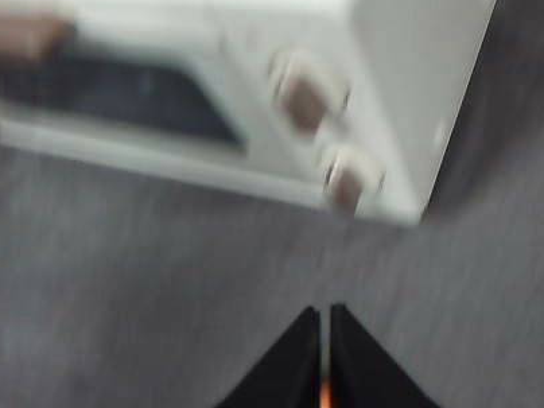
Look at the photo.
closest to cam between point 104,373 and point 365,403?
Answer: point 365,403
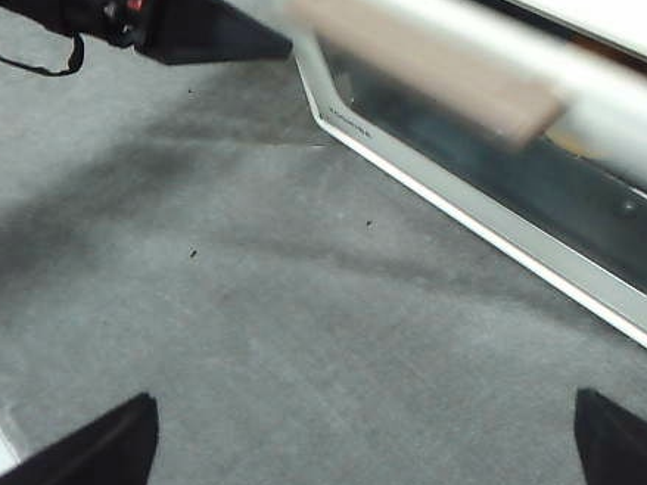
closest to cam between point 280,180 and point 548,292?
Answer: point 548,292
